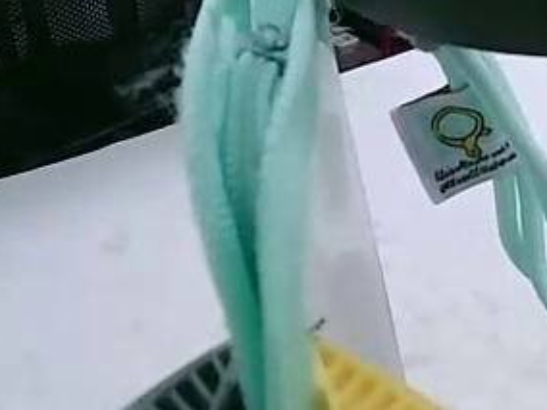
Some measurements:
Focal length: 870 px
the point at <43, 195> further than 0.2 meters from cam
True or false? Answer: True
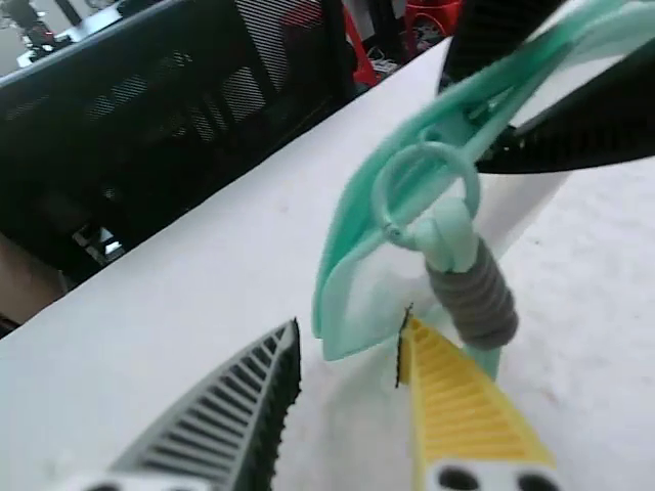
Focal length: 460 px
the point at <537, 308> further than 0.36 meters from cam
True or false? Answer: False
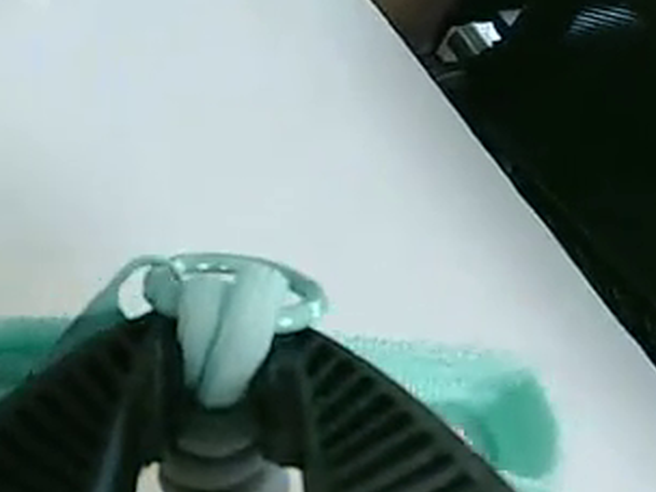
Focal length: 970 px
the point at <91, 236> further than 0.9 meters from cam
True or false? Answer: False
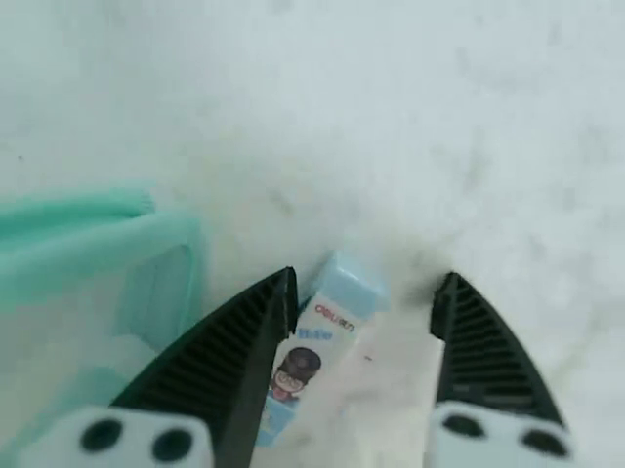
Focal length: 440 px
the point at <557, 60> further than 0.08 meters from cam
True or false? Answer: True
